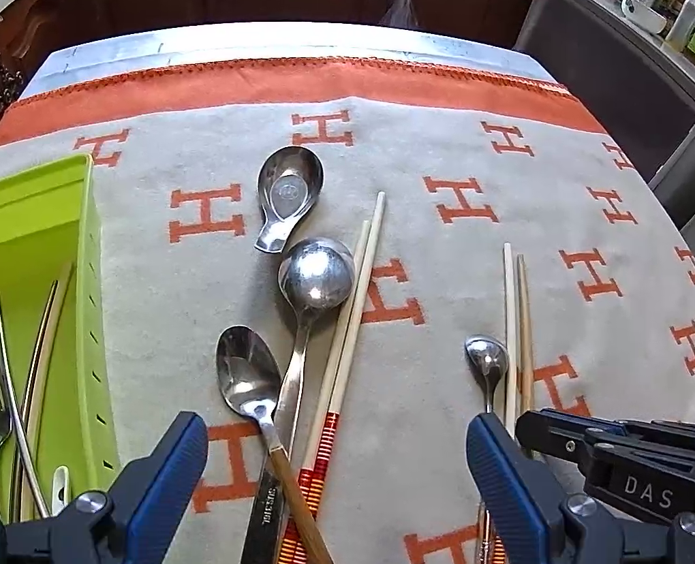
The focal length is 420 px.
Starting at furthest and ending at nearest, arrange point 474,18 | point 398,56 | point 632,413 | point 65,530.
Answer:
point 474,18 > point 398,56 > point 632,413 > point 65,530

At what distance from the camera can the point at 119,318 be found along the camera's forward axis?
19.8cm

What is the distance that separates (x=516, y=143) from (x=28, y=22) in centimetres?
76.9

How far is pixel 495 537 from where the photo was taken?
0.533ft

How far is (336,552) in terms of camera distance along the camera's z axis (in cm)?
15.3

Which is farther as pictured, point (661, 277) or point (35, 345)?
point (661, 277)

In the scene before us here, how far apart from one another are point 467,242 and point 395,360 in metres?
0.10

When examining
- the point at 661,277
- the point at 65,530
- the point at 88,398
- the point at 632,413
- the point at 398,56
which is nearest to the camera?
the point at 65,530

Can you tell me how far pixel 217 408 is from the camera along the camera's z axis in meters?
0.18

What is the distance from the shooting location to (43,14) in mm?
496

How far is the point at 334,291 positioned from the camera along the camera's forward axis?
0.21 m

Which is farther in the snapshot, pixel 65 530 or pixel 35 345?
pixel 35 345

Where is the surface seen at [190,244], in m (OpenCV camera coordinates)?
(-0.091, -0.022, 0.231)

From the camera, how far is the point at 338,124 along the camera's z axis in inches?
12.32

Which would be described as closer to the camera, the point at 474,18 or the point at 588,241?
the point at 588,241

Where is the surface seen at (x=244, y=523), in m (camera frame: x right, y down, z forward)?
(-0.044, 0.103, 0.155)

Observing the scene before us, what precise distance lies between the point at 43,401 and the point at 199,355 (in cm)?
8.8

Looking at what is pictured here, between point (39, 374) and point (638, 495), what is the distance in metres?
0.26

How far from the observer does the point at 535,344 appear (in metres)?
0.23

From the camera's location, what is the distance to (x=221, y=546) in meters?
0.15

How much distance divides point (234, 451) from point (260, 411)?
22mm

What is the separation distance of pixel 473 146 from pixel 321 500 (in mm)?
295

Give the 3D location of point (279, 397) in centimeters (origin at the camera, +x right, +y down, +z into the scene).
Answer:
(-3.1, 5.3, 18.5)
